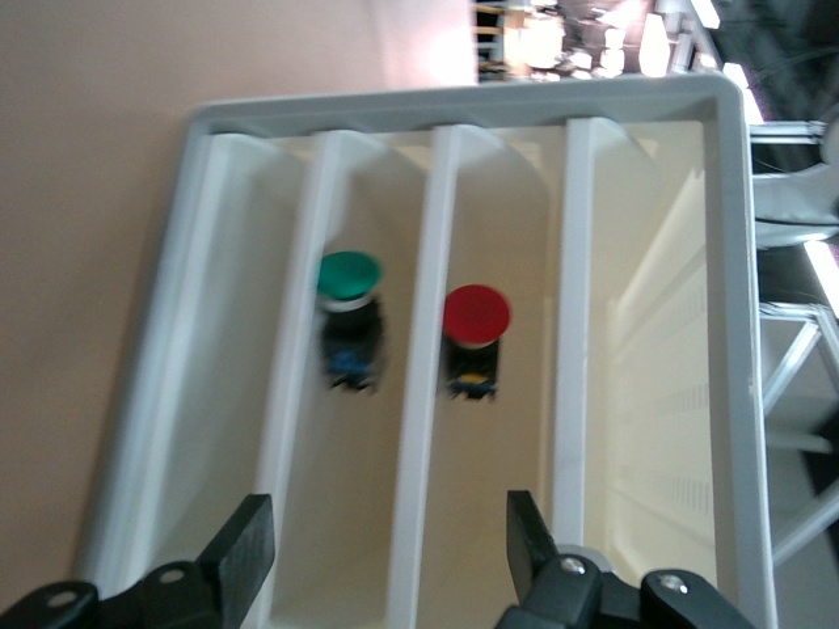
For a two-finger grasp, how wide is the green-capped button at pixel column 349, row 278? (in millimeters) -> 32
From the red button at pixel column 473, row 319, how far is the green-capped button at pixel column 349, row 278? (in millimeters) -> 68
